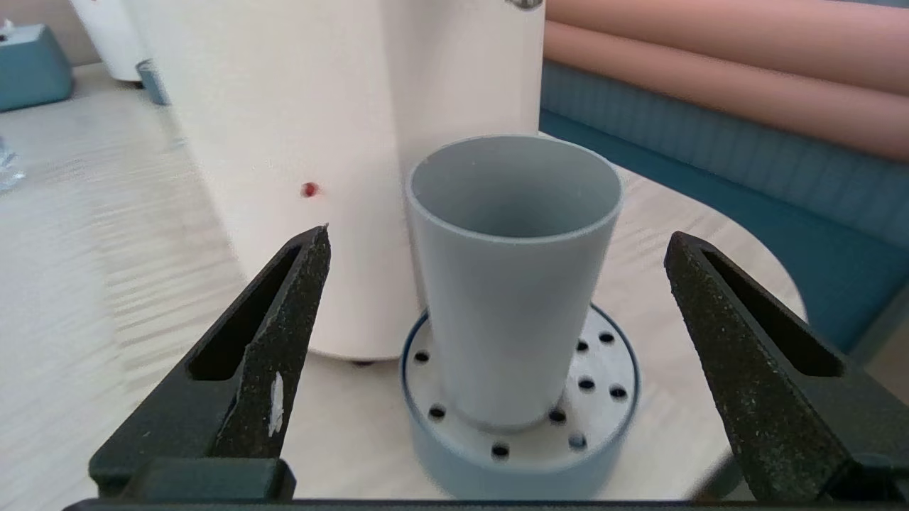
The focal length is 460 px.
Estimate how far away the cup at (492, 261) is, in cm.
21.7
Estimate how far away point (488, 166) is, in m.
0.204
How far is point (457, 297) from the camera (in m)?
0.174
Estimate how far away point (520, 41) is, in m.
0.219
